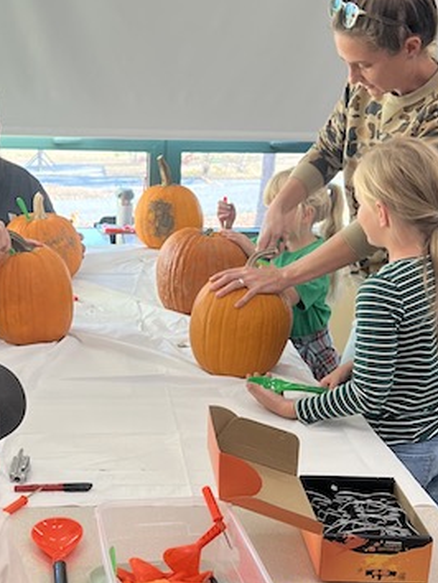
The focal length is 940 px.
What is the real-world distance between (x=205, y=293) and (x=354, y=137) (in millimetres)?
626

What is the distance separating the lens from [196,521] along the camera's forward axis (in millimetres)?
1320

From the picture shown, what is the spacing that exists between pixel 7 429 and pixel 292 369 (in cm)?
109

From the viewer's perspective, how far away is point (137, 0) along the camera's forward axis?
3759 mm

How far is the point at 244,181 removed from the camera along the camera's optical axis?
4.29 meters

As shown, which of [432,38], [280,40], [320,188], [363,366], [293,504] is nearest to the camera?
[293,504]

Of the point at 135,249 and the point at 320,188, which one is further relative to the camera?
the point at 135,249

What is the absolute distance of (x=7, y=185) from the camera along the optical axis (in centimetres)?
296

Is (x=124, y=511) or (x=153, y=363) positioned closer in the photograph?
(x=124, y=511)

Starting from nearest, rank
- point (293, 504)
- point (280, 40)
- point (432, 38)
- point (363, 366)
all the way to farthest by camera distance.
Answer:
point (293, 504) → point (363, 366) → point (432, 38) → point (280, 40)

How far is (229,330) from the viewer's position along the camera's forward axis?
2043mm

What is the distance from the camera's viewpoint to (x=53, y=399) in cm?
194

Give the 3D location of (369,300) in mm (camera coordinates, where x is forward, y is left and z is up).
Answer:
(1766, -279, -19)

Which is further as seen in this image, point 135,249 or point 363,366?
point 135,249

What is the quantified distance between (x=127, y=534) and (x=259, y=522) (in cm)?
23

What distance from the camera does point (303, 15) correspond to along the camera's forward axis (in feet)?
12.8

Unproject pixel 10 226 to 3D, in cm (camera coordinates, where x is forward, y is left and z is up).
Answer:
(271, 61, 19)

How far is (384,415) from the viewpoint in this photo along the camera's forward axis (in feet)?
5.94

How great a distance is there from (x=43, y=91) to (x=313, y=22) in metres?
1.14

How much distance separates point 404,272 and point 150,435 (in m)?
0.56

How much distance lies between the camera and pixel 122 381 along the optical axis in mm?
2053

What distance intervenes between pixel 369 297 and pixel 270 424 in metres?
0.31

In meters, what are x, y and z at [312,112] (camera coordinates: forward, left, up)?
(4.02, -0.39, 0.75)
